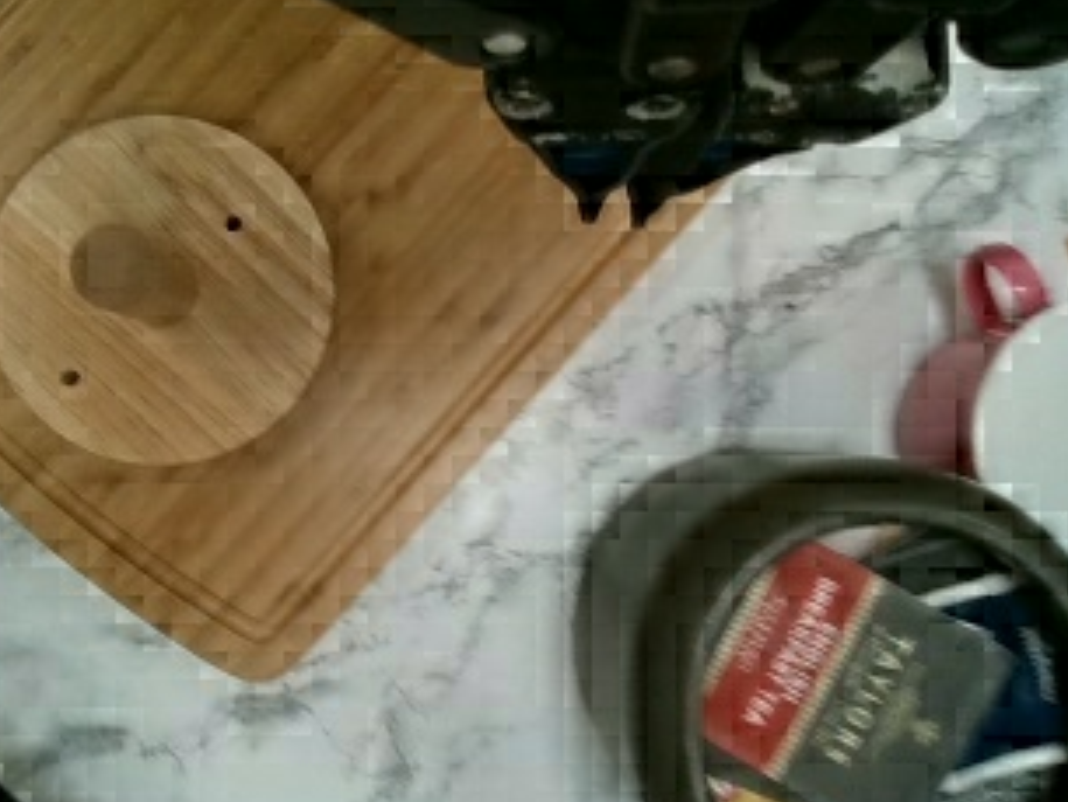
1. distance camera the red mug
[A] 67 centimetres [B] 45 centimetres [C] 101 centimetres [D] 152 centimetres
B
